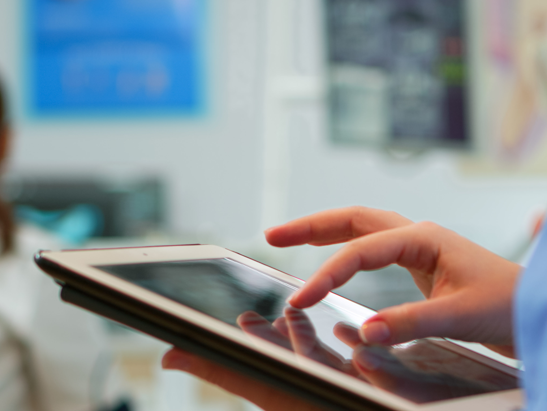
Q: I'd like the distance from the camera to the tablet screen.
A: 50.3 cm.
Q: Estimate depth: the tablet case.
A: 43.6 cm.
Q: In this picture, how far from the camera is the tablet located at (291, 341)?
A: 46.5 cm.
